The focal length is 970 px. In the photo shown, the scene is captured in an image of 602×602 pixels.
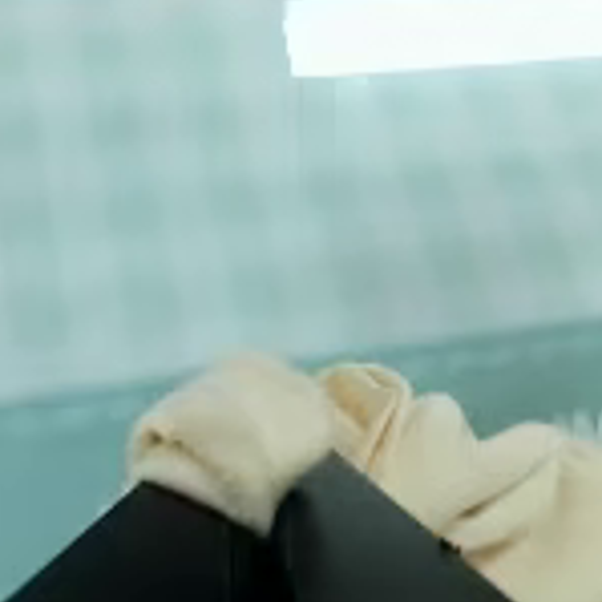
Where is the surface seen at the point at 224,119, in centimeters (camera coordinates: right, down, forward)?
(-5.8, -13.9, 73.7)

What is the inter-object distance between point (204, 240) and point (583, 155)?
0.323 metres

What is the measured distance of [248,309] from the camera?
67.9 centimetres

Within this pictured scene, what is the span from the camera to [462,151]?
0.770 metres

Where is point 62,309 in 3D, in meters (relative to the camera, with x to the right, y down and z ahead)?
(-0.161, 0.005, 0.652)

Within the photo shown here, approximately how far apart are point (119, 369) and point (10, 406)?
7.4 centimetres

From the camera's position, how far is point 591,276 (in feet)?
2.454

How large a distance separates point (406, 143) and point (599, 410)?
0.248m

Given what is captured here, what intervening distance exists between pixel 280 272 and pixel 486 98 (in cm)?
24.2

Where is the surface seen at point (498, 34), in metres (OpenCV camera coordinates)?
(0.168, -0.226, 0.825)

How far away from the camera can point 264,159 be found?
731 millimetres

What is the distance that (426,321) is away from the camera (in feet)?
2.310

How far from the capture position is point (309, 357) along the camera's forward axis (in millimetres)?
675

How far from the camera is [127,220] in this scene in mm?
688

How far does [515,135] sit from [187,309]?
1.015ft

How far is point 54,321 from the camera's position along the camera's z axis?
648 mm

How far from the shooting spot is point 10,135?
0.696 metres

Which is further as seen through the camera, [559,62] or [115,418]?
[559,62]

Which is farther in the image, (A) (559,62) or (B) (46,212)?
(A) (559,62)

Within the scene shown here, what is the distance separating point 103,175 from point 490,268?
0.295 m
